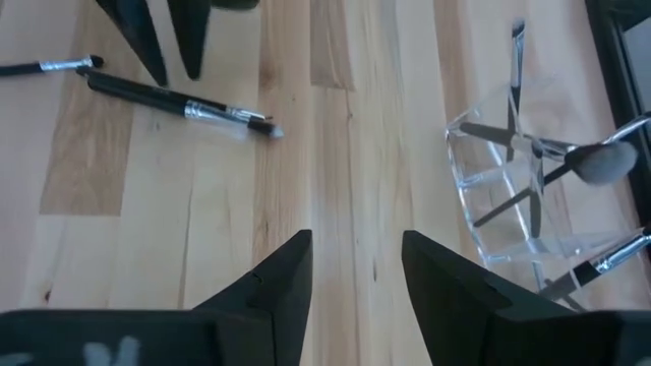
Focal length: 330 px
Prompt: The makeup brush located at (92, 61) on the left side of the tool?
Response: Yes.

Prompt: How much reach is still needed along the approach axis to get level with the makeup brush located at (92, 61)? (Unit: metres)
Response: 0.149

